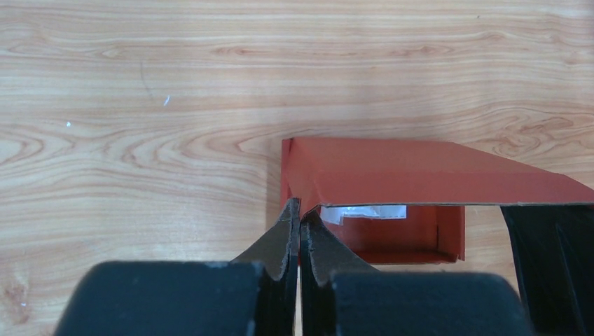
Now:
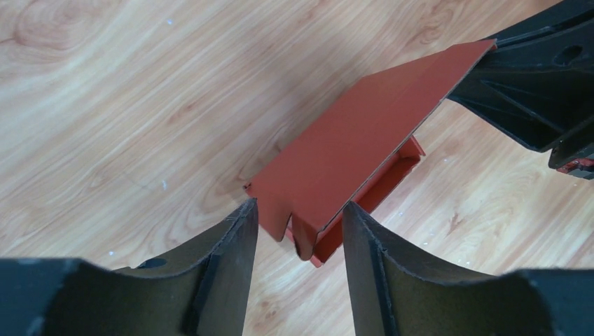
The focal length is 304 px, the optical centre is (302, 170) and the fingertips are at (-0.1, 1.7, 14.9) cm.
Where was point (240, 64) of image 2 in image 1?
[315, 49]
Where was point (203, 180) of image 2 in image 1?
[205, 122]
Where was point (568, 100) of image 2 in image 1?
out of view
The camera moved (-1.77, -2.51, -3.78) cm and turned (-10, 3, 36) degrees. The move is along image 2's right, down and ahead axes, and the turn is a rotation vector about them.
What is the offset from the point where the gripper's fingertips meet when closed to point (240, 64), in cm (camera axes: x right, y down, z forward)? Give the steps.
Same point in image 1: (315, 49)
Lens distortion: small
Corrected for the turn = (315, 49) rotated by (10, -3, -36) degrees = (203, 7)
Disparity in y = 7 − 64 = -57 px
Pixels from centre = 7 − 170 = -163 px
Depth = (focal length × move down − pixels from centre × move ahead) / disparity = (304 × (-2.51) − (-163) × (-3.78)) / (-57) = (-763.04 − 616.14) / (-57) = -1379.18 / (-57) = 24.2 cm
Right of the camera = (x − centre x) × depth / focal length = (240 − 302) × 24.2 / 304 = -4.9 cm
Down from the camera = (y − centre y) × depth / focal length = (64 − 170) × 24.2 / 304 = -8.4 cm
Offset = (right, down, depth) − fingertips = (-4.9, -8.4, 24.2) − (-0.1, 1.7, 14.9) = (-4.8, -10.1, 9.3) cm
Would closing now pinch that exact spot? no
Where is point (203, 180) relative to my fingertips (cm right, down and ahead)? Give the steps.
Same point in image 1: (205, 122)
Lens distortion: small
Corrected for the turn = (205, 122) rotated by (10, -3, -36) degrees = (159, 143)
Disparity in x = 159 − 203 = -44 px
Pixels from centre = 159 − 302 = -143 px
Depth = (focal length × move right − pixels from centre × move ahead) / disparity = (304 × (-1.77) − (-143) × (-3.78)) / (-44) = (-538.08 − 540.54) / (-44) = -1078.62 / (-44) = 24.5 cm
Right of the camera = (x − centre x) × depth / focal length = (203 − 302) × 24.5 / 304 = -8.0 cm
Down from the camera = (y − centre y) × depth / focal length = (180 − 170) × 24.5 / 304 = 0.8 cm
Offset = (right, down, depth) − fingertips = (-8.0, 0.8, 24.5) − (-0.1, 1.7, 14.9) = (-7.9, -0.9, 9.6) cm
Would closing now pinch that exact spot? no
